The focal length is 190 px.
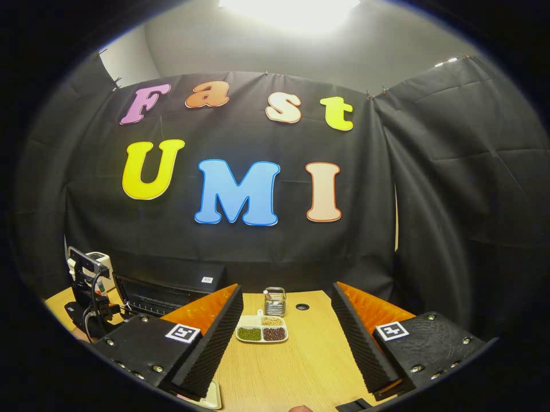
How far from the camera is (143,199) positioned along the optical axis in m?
0.62

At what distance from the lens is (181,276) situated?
1.490 ft

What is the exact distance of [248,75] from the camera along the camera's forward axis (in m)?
0.79

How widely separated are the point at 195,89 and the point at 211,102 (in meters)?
0.17

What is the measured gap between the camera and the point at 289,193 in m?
0.74

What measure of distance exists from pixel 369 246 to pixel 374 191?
0.31 metres

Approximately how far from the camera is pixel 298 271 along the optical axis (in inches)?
28.66

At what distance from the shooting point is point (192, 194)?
2.196ft

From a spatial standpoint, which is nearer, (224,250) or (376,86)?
(224,250)

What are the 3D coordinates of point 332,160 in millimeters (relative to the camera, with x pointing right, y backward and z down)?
(262, -797, -242)

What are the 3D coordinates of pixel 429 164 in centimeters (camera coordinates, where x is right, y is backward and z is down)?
(73.4, -62.3, -23.5)

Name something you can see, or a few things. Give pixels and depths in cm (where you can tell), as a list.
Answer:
- metal holder [274, 302]: 54.6 cm
- table [295, 366]

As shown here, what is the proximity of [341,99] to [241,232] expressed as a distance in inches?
40.55

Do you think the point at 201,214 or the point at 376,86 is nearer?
the point at 201,214

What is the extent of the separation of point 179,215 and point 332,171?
68.6cm

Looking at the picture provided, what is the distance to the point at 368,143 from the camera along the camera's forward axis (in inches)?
33.79

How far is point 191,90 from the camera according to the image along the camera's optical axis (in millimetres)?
713
